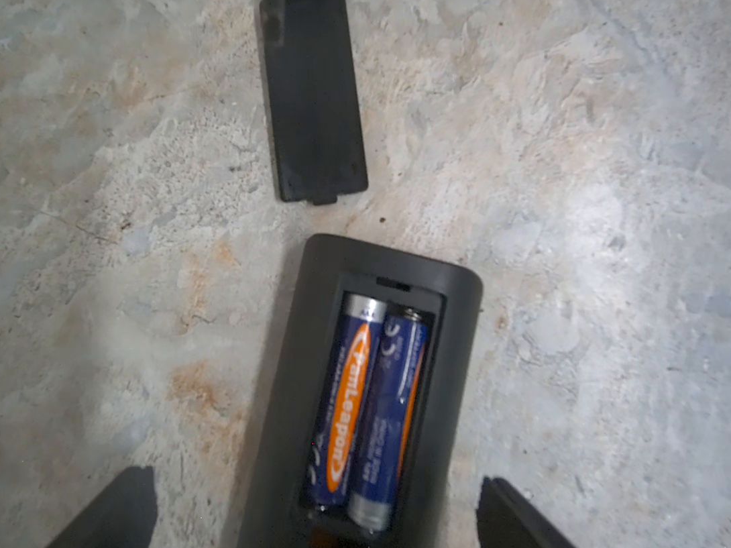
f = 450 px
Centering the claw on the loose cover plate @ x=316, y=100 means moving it 0.1 cm right and 6.2 cm up.
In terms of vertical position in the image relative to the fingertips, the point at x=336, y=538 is further down.
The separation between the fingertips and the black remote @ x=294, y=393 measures 1.9 cm.
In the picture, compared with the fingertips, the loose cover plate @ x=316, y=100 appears higher.
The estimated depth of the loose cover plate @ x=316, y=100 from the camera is 12.2 cm.
